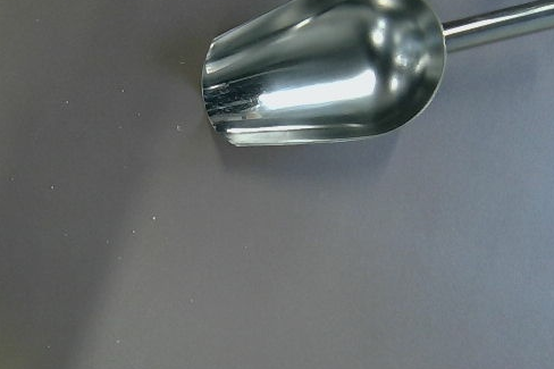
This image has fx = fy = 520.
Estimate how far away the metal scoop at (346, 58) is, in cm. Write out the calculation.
Physical size ≈ 20.3 cm
Edges: (201, 80), (533, 32)
Size in pixels = sqrt((533 - 201)^2 + (80 - 32)^2) = 335 px
Depth = focal length * physical size / size in pixels = 520 * 20.3 / 335 = 31.5 cm
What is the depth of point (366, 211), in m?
0.359
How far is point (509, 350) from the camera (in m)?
0.367
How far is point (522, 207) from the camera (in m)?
0.364
